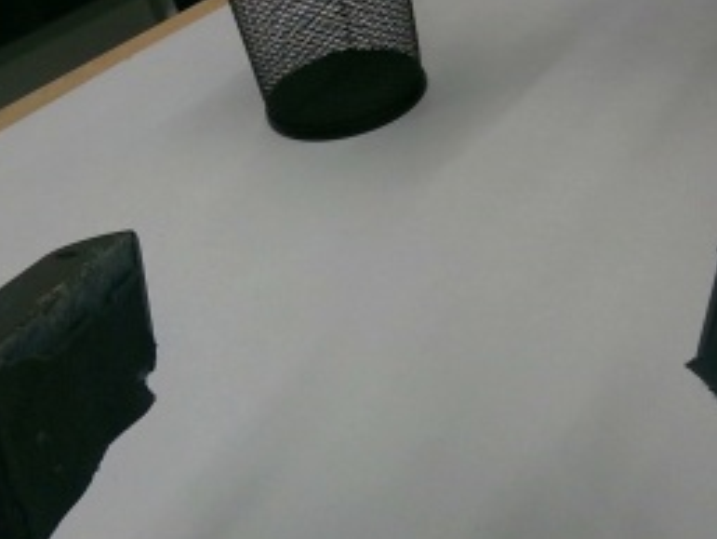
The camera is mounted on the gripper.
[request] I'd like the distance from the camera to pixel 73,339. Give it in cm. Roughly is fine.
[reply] approximately 8 centimeters
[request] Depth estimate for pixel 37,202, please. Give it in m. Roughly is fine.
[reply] approximately 0.31 meters
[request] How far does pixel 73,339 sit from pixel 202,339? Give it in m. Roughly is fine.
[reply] approximately 0.13 meters
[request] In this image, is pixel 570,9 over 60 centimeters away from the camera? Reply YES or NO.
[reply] NO
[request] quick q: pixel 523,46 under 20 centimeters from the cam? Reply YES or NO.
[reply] NO
